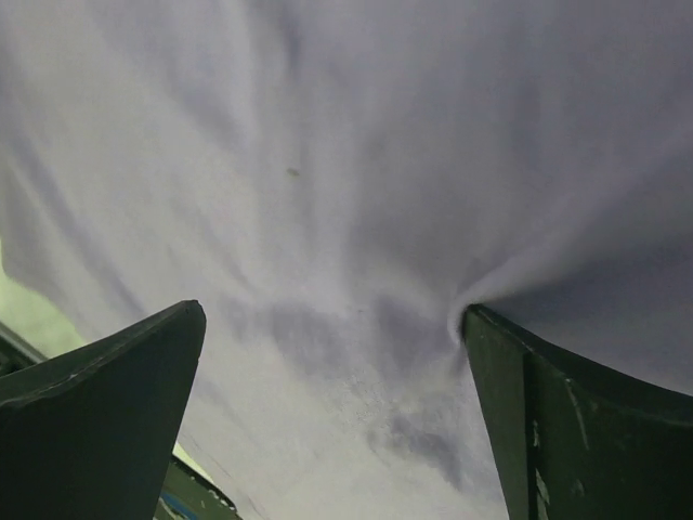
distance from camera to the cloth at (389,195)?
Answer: around 0.15 m
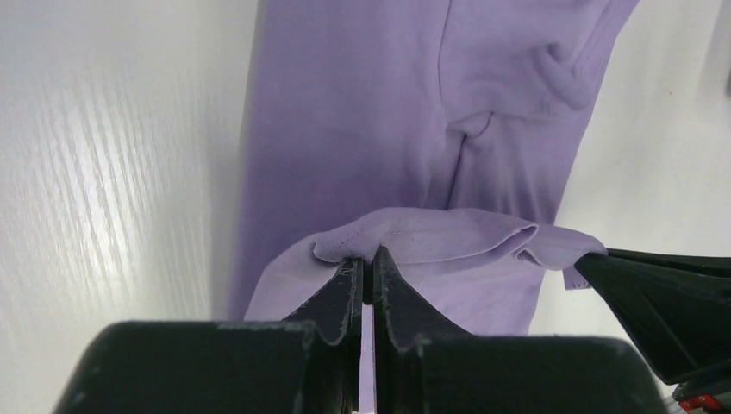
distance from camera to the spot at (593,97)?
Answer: around 0.28 m
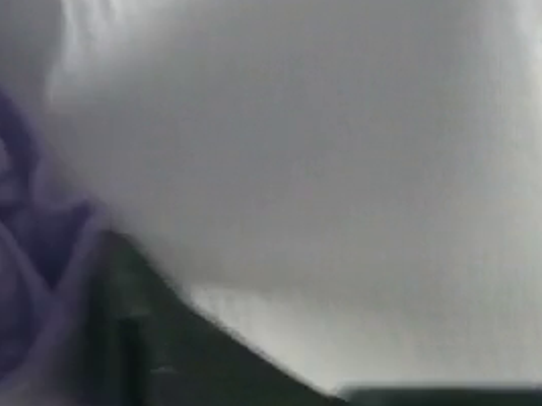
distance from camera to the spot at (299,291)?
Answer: around 0.15 m
